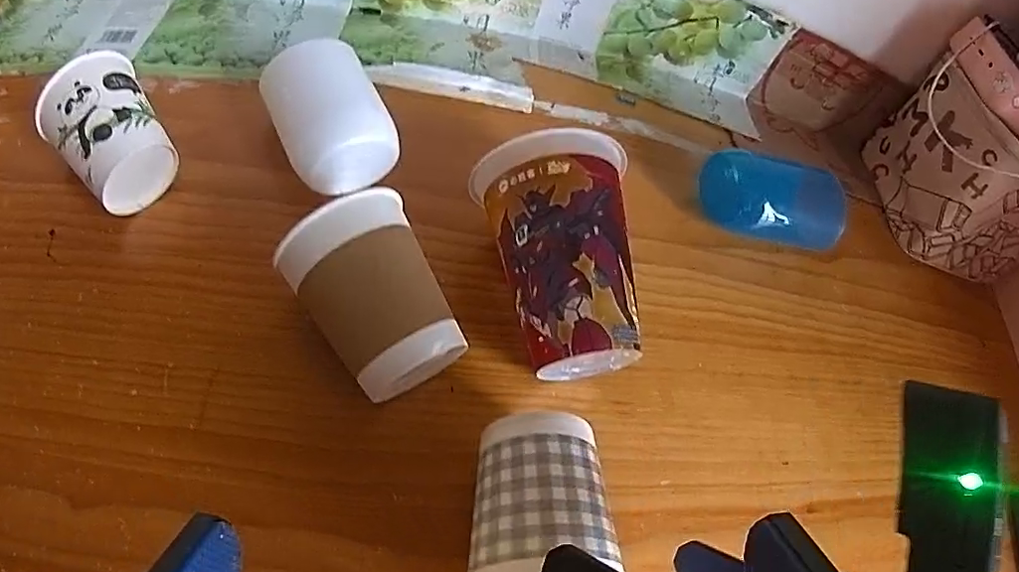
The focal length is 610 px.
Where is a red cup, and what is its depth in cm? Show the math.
Location: (548, 190)
Opposite edges: (501, 259), (629, 249)
Span in the image = sqrt((629 - 501)^2 + (259 - 249)^2) = 128 px
Physical span ≈ 6.5 cm
Depth = focal length * physical span / span in the image = 610 * 6.5 / 128 = 31.0 cm
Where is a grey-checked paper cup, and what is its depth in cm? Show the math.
Location: (537, 490)
Opposite edges: (474, 514), (613, 528)
Span in the image = sqrt((613 - 474)^2 + (528 - 514)^2) = 140 px
Physical span ≈ 5.8 cm
Depth = focal length * physical span / span in the image = 610 * 5.8 / 140 = 25.3 cm
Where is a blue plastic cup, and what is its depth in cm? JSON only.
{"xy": [753, 194], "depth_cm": 38.2}
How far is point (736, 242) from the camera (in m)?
0.419
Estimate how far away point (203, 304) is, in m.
0.300
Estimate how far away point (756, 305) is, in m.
0.396
